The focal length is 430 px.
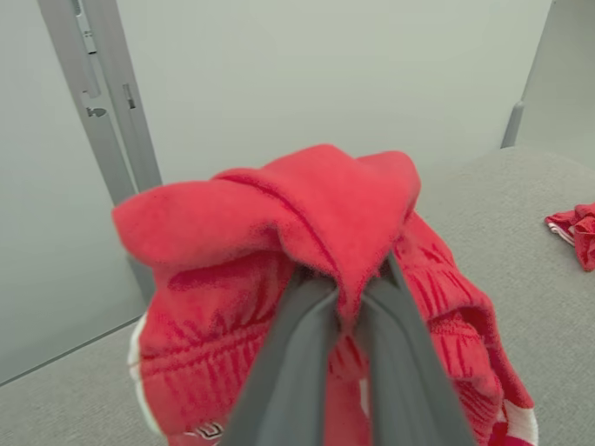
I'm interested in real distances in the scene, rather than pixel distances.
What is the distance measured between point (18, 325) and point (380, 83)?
2.414ft

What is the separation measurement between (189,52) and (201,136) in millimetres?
129

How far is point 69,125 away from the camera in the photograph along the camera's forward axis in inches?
22.02

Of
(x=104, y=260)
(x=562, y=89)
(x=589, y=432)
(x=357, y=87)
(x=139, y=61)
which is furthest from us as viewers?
(x=562, y=89)

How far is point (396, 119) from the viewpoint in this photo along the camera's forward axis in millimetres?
888

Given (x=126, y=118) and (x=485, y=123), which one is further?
(x=485, y=123)

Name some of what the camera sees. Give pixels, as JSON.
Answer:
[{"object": "garment", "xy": [299, 249]}]

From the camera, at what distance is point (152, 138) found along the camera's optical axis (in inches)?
24.80

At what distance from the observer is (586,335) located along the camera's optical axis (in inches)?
16.00

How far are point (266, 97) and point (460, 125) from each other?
578 millimetres

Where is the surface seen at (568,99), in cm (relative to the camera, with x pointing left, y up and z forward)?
(-132.9, 60.7, 194.4)

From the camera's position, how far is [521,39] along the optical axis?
97.1 centimetres

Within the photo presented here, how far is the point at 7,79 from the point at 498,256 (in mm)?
606

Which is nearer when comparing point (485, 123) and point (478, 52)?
point (478, 52)

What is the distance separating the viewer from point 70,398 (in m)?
0.389

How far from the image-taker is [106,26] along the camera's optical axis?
516 mm

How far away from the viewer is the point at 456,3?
31.25 inches

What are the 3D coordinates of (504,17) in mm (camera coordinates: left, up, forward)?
(-467, 464, 895)
